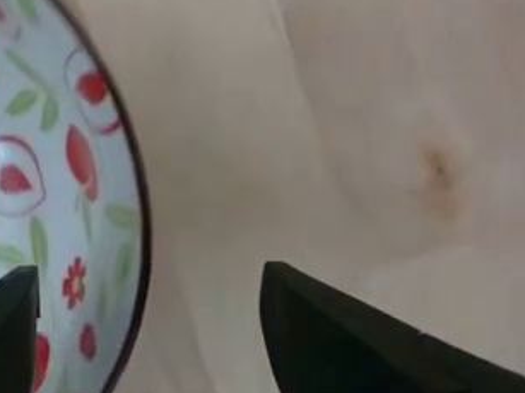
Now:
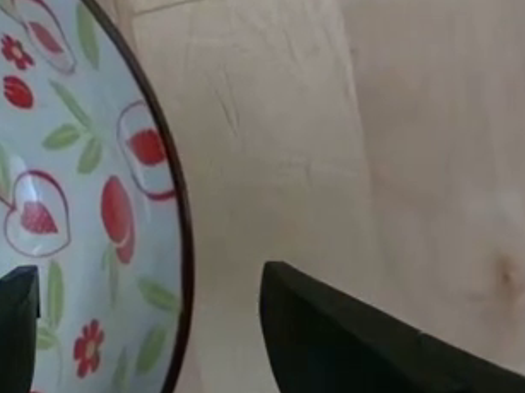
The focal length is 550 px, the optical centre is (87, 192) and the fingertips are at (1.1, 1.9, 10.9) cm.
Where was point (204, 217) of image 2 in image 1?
[153, 143]
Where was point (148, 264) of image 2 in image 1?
[110, 193]
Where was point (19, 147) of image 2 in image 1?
out of view
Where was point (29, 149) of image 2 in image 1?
out of view
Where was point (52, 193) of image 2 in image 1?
[22, 155]
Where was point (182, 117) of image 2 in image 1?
[128, 65]
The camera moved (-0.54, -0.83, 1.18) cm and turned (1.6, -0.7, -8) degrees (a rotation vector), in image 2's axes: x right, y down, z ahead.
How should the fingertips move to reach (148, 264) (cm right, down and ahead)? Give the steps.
Same point in image 1: (110, 193)
Lens distortion: small
Without the rotation = (110, 193) rotated by (-1.6, 0.7, 8) degrees = (115, 212)
Shift in y = 212 - 264 = -52 px
Pixels from centre = 212 - 192 = 20 px
Depth = (focal length * move down - pixels from centre * move ahead) / shift = (550 * (-0.83) - 20 * 1.18) / (-52) = (-456.5 - 23.6) / (-52) = -480.1 / (-52) = 9.2 cm
Right of the camera = (x - centre x) * depth / focal length = (148 - 87) * 9.2 / 550 = 1.0 cm
Down from the camera = (y - centre y) * depth / focal length = (264 - 192) * 9.2 / 550 = 1.2 cm
Offset = (right, down, depth) - fingertips = (1.0, 1.2, 9.2) - (1.1, 1.9, 10.9) = (-0.1, -0.7, -1.7) cm
Would closing now pinch that exact spot? maybe
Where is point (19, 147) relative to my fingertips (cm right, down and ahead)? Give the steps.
Same point in image 1: out of view, so can't triangulate
Estimated depth ≈ 11.9 cm
Right of the camera = (x - centre x) * depth / focal length = (19 - 87) * 11.9 / 550 = -1.5 cm
Down from the camera = (y - centre y) * depth / focal length = (147 - 192) * 11.9 / 550 = -1.0 cm
Offset = (right, down, depth) - fingertips = (-1.5, -1.0, 11.9) - (1.1, 1.9, 10.9) = (-2.6, -2.9, 1.0) cm
Would closing now pinch that exact spot? no
